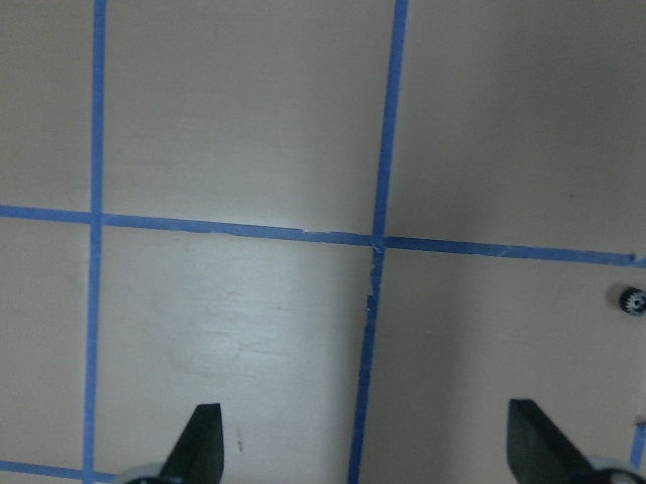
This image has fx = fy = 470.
In camera coordinates, the point at (46, 304) has a depth of 41 centimeters.
The point at (265, 410) is at a depth of 41 centimeters.
The camera depth at the point at (485, 205) is 38 centimeters.
In camera coordinates, the point at (474, 356) has a depth of 40 centimeters.
